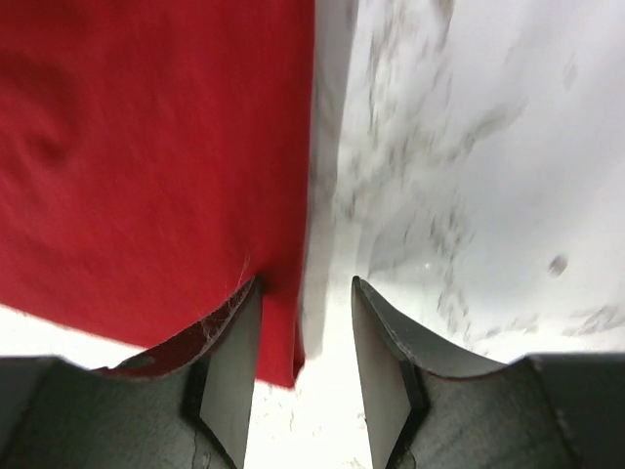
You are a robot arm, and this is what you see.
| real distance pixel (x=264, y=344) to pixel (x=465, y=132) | 13 centimeters |
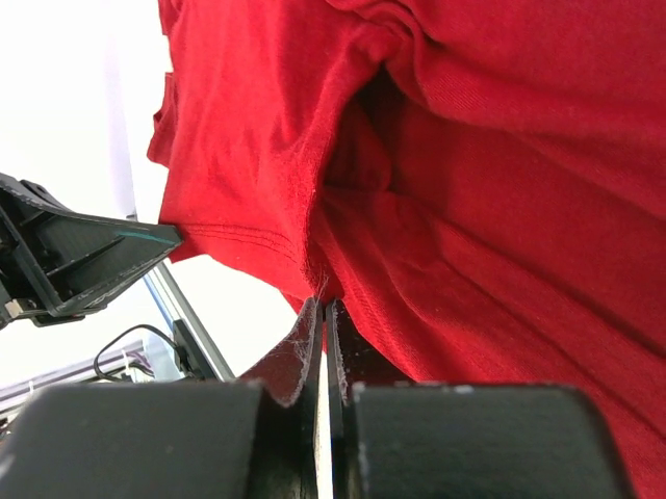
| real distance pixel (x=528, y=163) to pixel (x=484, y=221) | 2 centimeters |
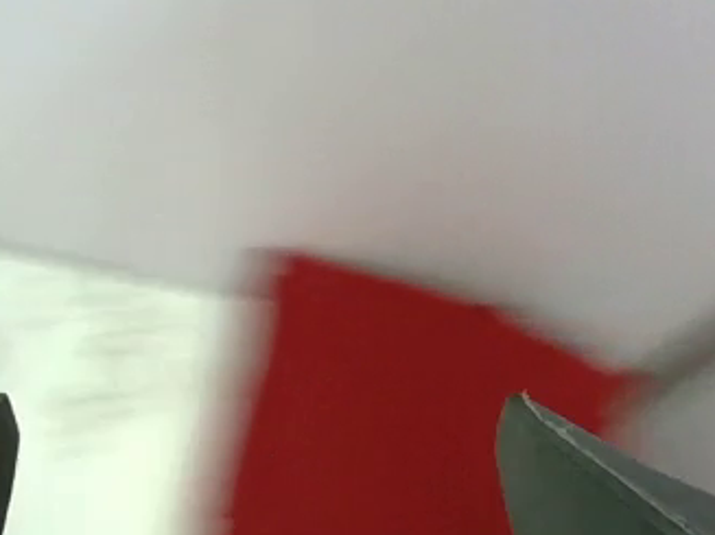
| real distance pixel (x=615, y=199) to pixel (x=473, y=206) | 8 centimeters |
